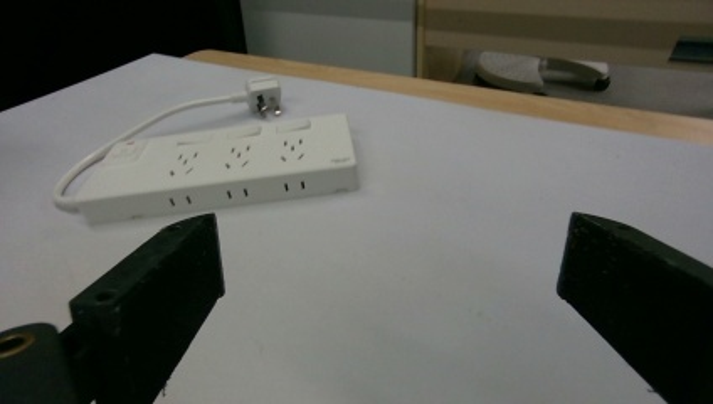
| the plug located at (261,86) depth value | 15.1 inches. |
| the plug located at (261,86) measured width | 1.4 inches. |
